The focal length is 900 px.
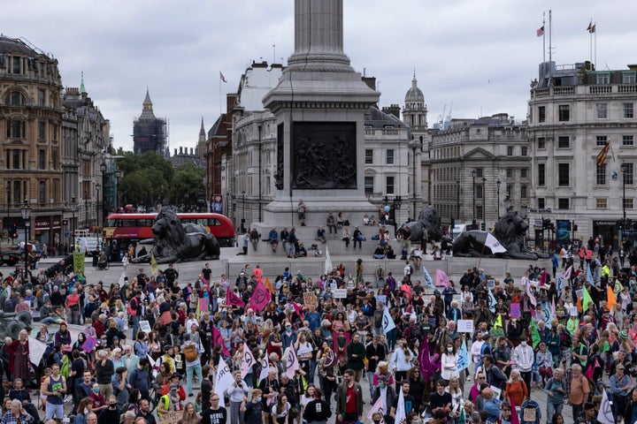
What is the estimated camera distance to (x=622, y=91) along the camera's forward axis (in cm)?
6500

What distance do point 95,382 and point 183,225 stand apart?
23831 millimetres

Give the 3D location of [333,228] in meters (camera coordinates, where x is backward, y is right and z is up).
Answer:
(-38.72, 0.63, -0.70)

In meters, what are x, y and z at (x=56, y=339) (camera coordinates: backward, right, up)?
(-18.27, -5.31, -2.59)

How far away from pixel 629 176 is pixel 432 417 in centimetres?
5476

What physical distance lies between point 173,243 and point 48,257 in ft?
83.8

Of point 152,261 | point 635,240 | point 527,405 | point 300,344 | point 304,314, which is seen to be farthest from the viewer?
point 635,240

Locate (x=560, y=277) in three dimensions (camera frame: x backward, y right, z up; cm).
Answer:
(-3269, 877, -239)

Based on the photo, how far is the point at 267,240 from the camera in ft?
128

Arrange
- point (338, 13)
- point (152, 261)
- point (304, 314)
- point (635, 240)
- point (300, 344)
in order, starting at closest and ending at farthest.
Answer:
point (300, 344) → point (304, 314) → point (152, 261) → point (338, 13) → point (635, 240)

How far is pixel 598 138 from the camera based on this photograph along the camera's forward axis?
6556 centimetres

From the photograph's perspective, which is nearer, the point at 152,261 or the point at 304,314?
the point at 304,314

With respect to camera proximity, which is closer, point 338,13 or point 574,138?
point 338,13

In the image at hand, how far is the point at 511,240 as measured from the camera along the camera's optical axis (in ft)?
124

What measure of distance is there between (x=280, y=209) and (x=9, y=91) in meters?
34.9

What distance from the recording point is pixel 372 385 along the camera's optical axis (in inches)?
698

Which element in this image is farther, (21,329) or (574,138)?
(574,138)

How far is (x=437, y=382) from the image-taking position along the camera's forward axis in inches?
575

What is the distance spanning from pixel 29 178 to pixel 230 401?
185 feet

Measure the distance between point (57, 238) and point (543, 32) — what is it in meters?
41.6

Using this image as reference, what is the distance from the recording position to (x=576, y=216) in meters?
65.7

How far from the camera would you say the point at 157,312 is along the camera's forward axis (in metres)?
22.6

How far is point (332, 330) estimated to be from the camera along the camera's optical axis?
63.9 feet
